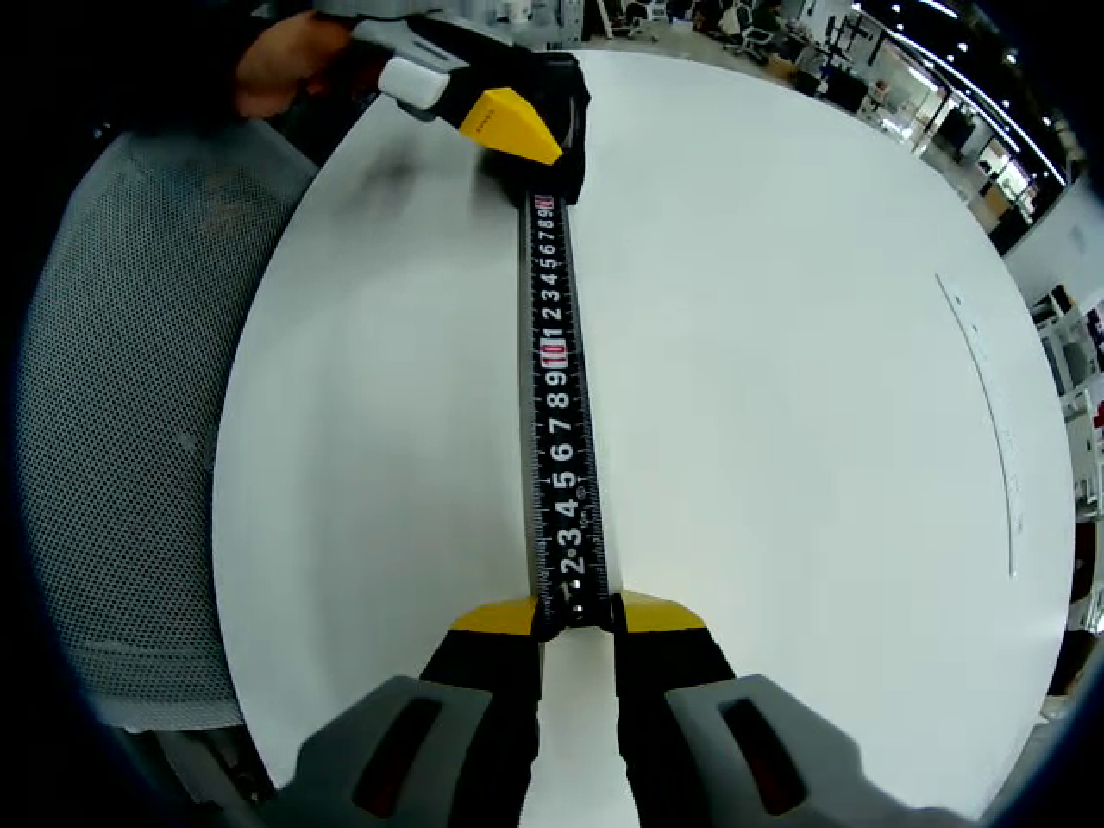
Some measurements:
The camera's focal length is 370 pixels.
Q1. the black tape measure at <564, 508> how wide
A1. To grasp the black tape measure at <564, 508>, the gripper must open about 0.021 meters.

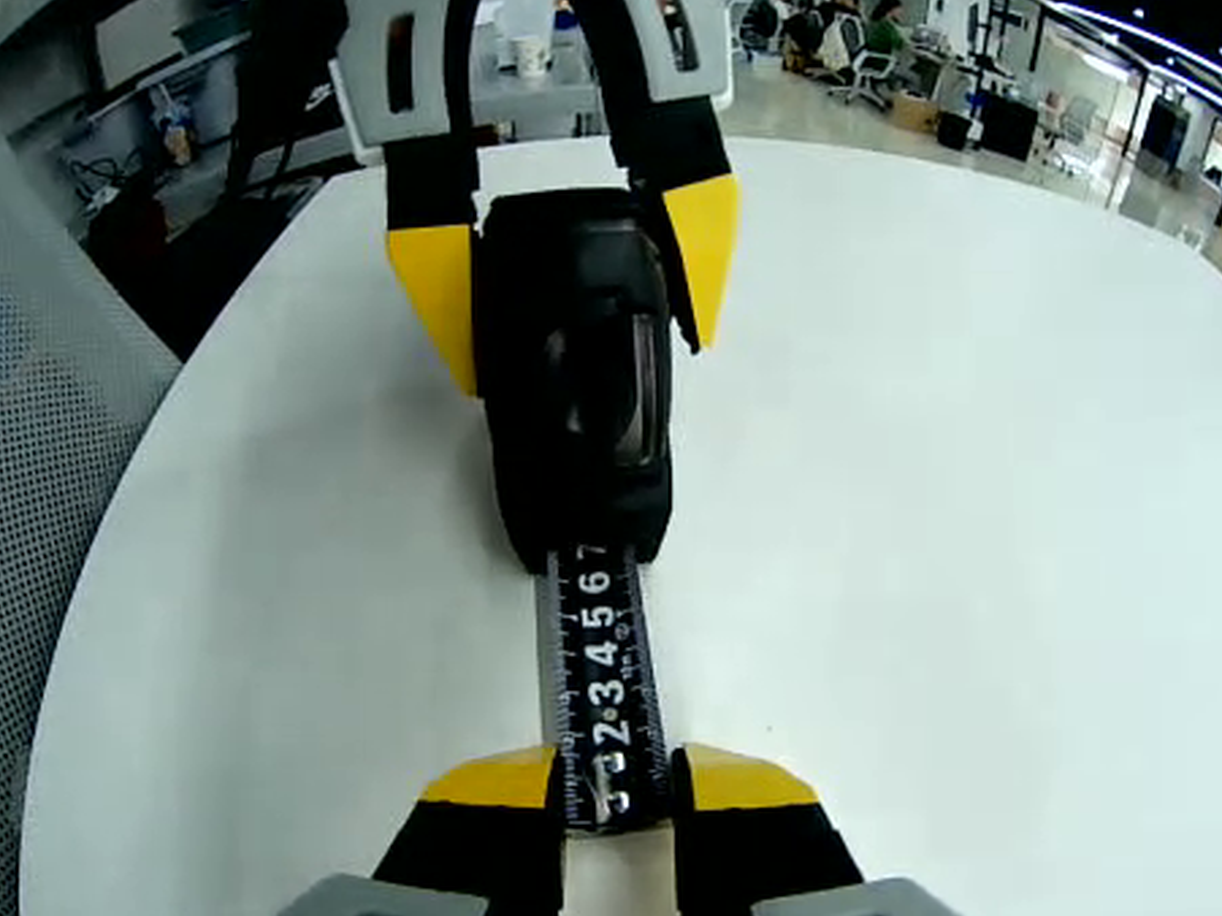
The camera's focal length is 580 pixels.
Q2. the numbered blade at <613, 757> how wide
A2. To grasp the numbered blade at <613, 757>, the gripper must open about 0.023 meters.

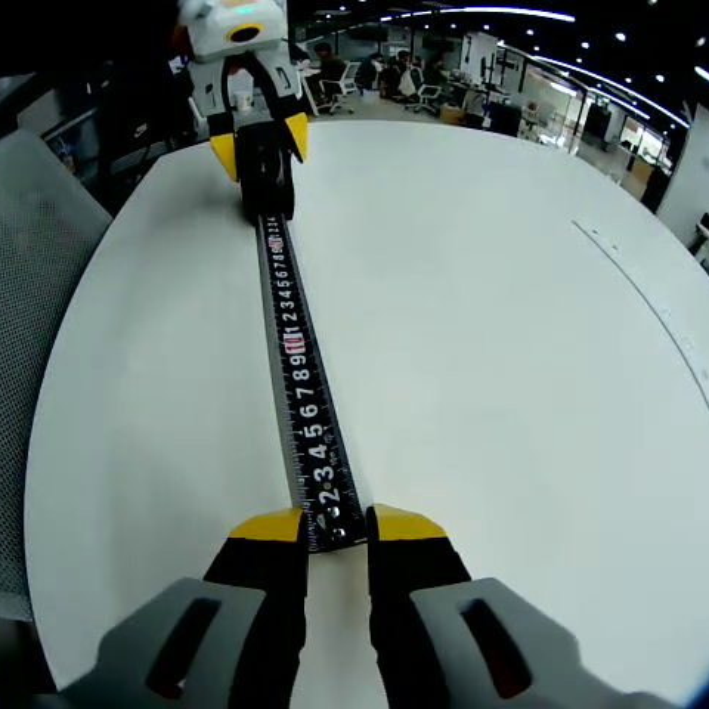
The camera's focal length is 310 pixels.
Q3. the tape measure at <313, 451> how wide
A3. To grasp the tape measure at <313, 451>, the gripper must open about 0.026 meters.

